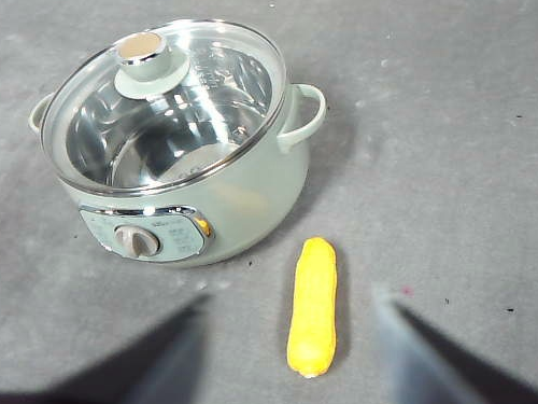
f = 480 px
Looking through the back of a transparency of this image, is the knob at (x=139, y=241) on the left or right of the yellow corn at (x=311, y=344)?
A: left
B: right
B: right
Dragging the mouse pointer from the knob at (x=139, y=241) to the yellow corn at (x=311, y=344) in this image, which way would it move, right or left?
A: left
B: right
B: right
